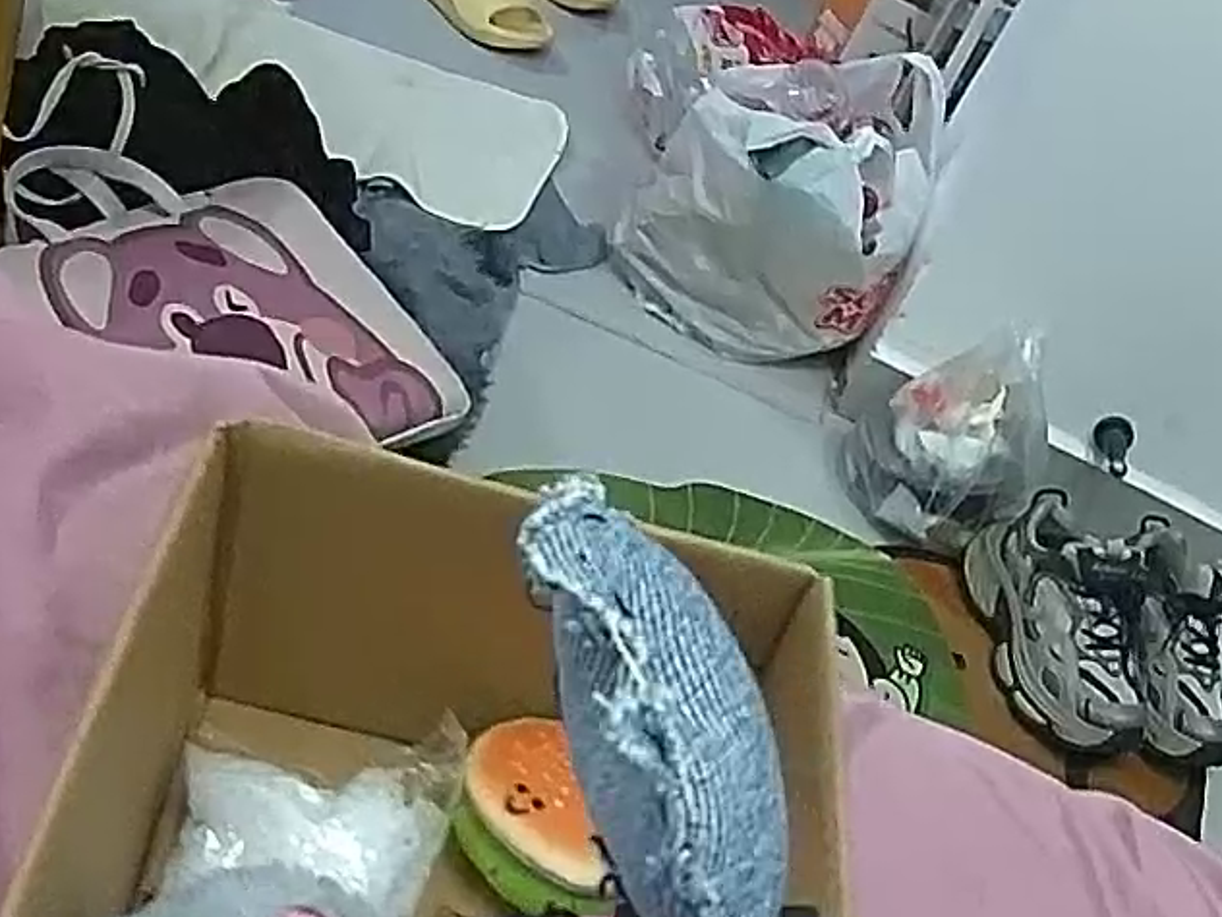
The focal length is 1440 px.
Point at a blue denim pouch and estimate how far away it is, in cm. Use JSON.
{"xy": [673, 778], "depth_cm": 12.2}
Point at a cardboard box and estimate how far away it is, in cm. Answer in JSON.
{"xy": [335, 565], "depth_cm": 33.4}
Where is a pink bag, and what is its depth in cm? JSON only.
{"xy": [238, 295], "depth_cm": 98.4}
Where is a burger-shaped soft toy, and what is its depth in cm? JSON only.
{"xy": [519, 807], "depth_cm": 32.6}
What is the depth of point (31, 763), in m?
0.323
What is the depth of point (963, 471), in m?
1.219
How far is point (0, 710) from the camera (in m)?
0.327
